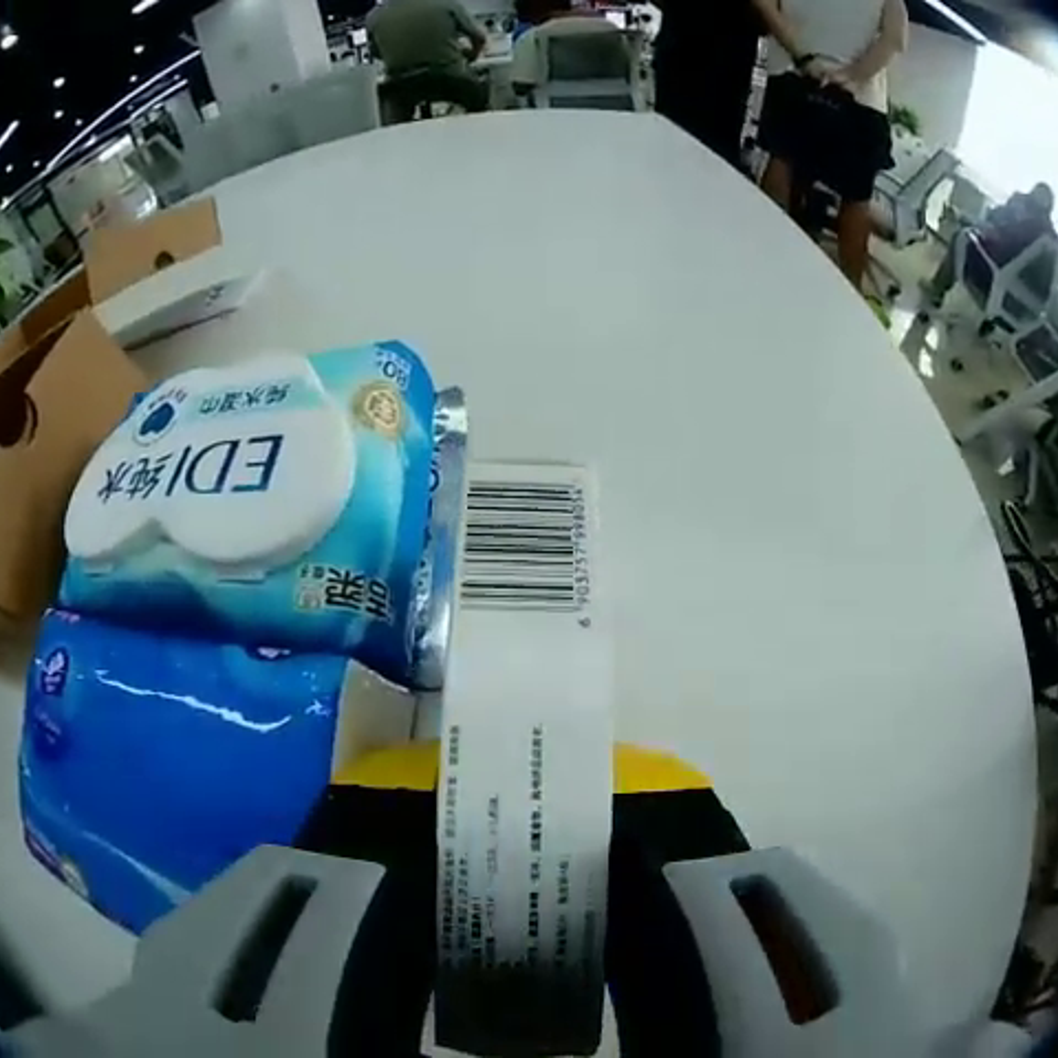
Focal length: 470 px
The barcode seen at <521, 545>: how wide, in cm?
2.3 cm

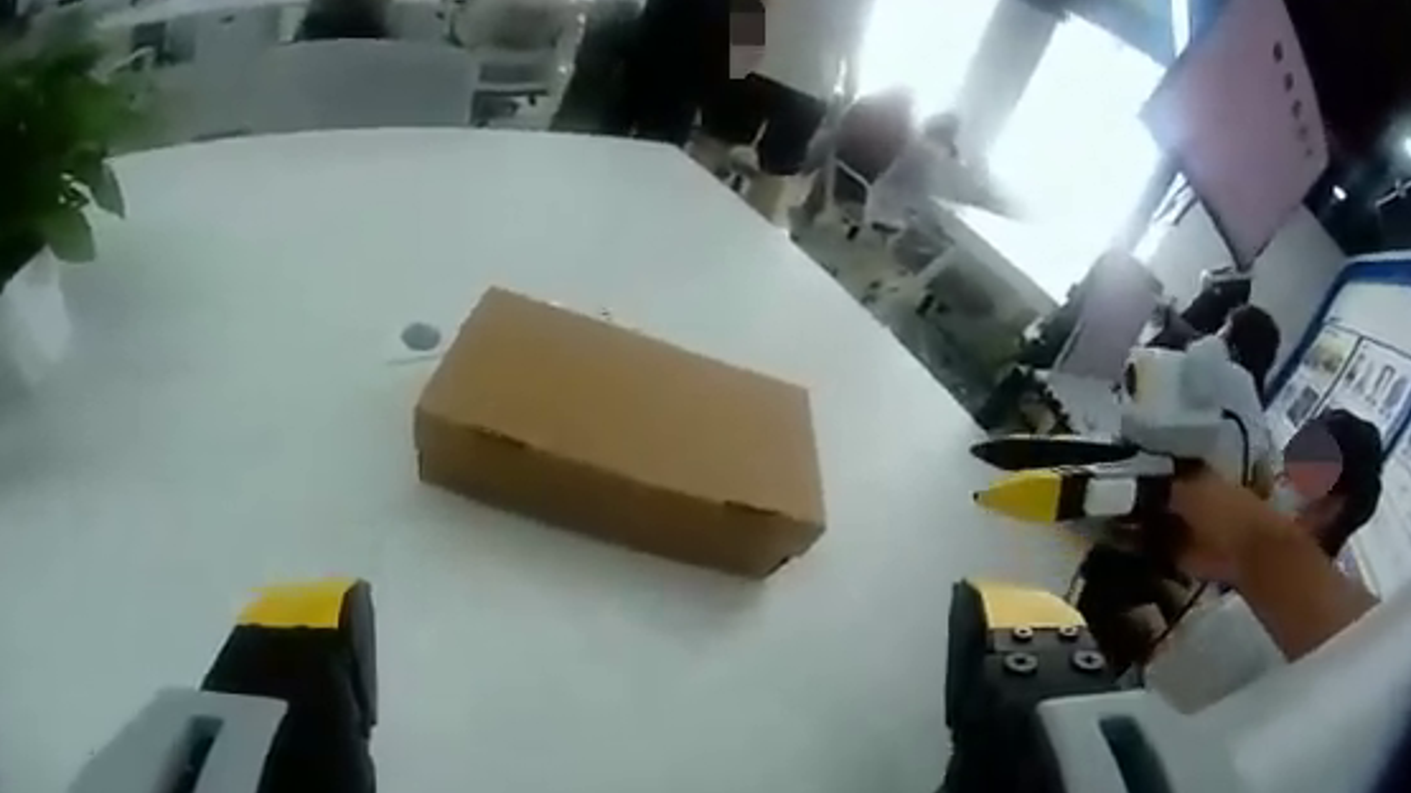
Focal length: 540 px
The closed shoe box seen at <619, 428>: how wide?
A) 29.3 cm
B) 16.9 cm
B)

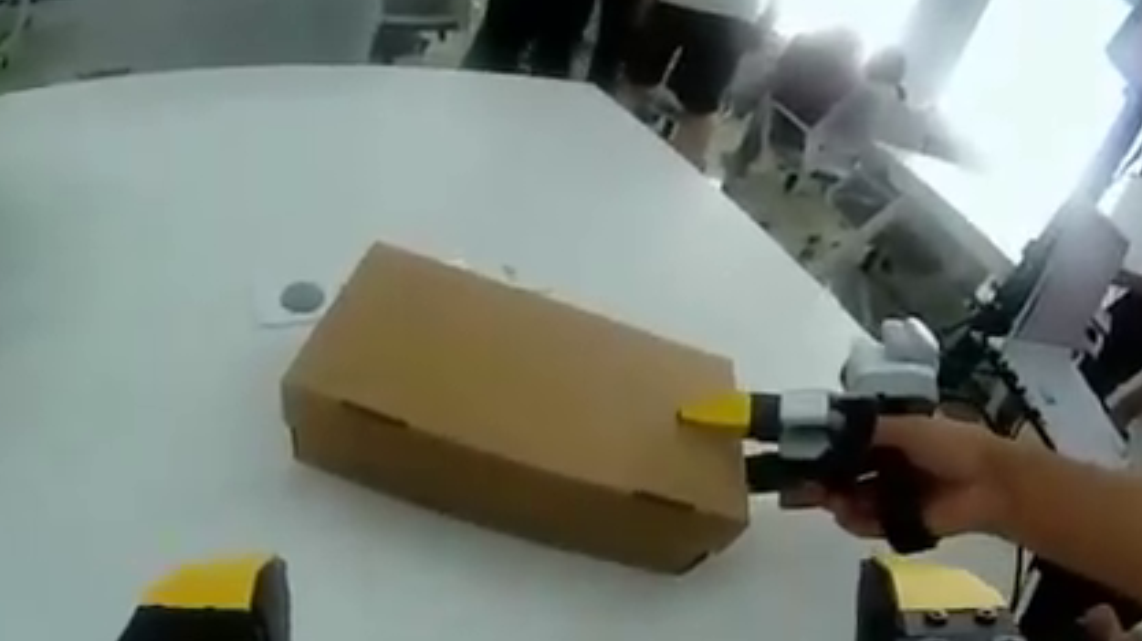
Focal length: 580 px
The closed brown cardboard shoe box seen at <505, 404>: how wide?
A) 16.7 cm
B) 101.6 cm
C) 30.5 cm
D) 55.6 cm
A)

